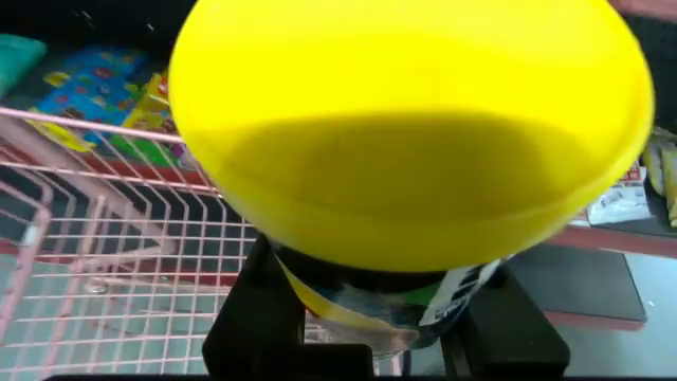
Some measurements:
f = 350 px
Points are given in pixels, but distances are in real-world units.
Point <657, 53> and point <21, 58>: distance? No need to be exact. About 116 cm
I'd like to know which is nearer the camera: point <619, 288> or point <158, 211>. Point <158, 211>
Need to know the nearer one: point <602, 295> or point <34, 53>. Point <34, 53>
Which is nearest the camera out of point <21, 58> and point <657, 53>? Point <21, 58>
Checking: how far is point <140, 25> from my camera right now? No need to be exact. About 62 cm
How long would a straight line from point <602, 295> to point <34, 53> be? No need to be exact. About 151 cm
